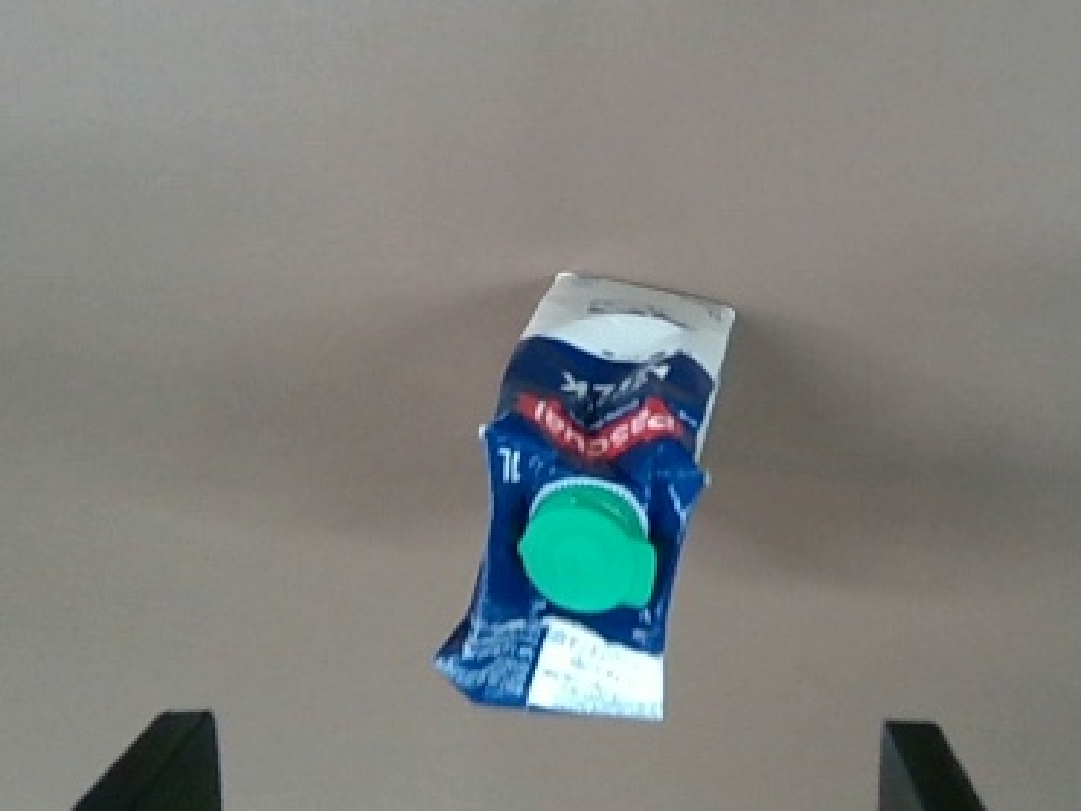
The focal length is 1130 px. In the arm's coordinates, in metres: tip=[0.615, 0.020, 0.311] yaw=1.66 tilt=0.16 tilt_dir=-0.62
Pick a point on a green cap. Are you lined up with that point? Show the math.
Green cap: at (585, 550)
Spot straight below the gripper: (641, 445)
Gap right in the picture ~ -0.013 m
Gap up in the picture ~ -0.021 m
Picture right, in the arm's axes = (cos(yaw), sin(yaw)) = (cos(1.66), sin(1.66)) = (-0.089, 0.996)
Picture up, in the arm's axes = (-sin(yaw), cos(yaw)) = (-0.996, -0.089)
Move = gap right * picture right + gap up * picture up = -0.013 * (-0.089, 0.996) + (-0.021) * (-0.996, -0.089) = (0.022, -0.011) m
Target = tip + move = (0.615, 0.020) + (0.022, -0.011) = (0.637, 0.009) m
Length of the move = sqrt(0.022**2 + (-0.011)**2) = 0.025 m
Lined up (within 0.02 m)? 0.025 >= 0.02, so no
